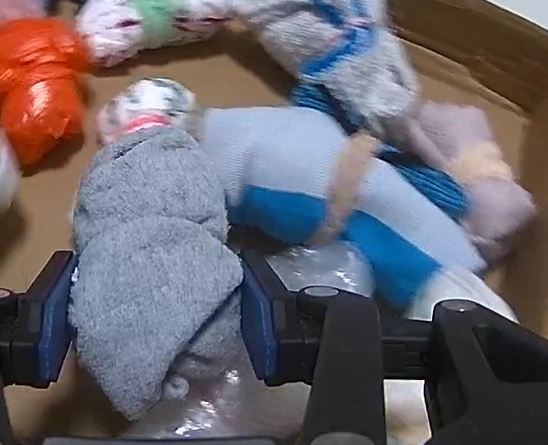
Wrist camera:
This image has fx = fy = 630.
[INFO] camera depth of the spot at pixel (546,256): 19 centimetres
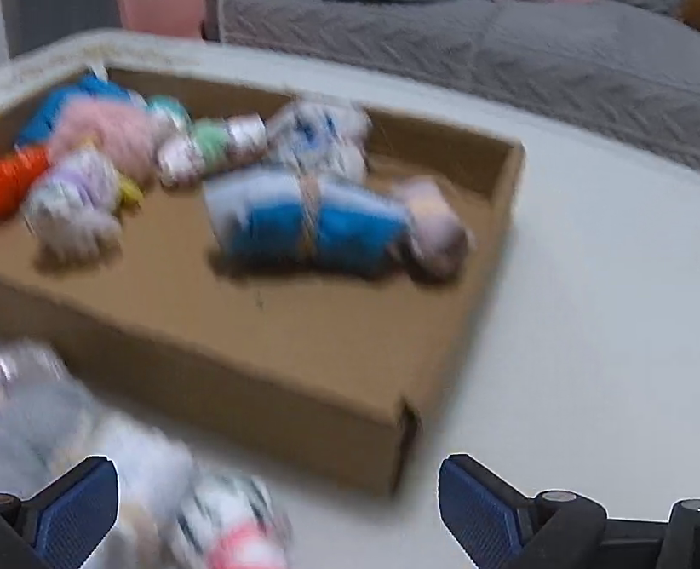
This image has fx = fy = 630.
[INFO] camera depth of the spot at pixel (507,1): 125 centimetres
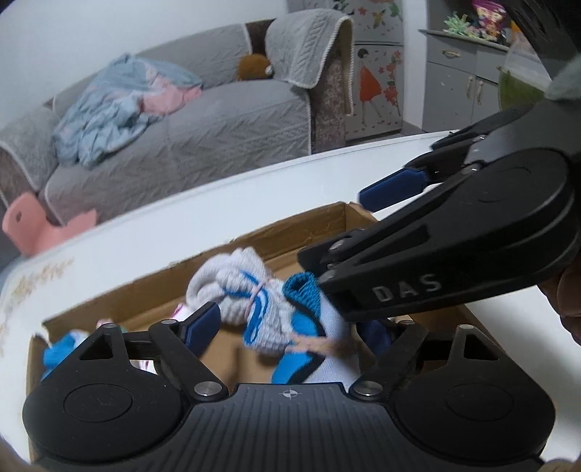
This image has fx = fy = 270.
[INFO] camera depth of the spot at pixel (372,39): 105 centimetres
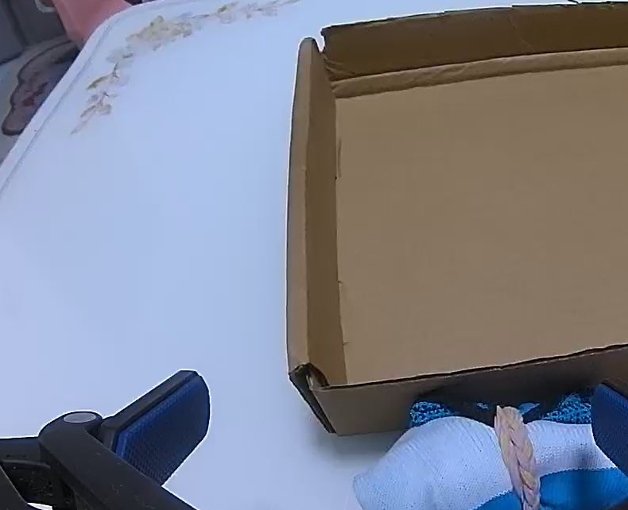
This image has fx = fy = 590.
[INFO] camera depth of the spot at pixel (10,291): 33 centimetres
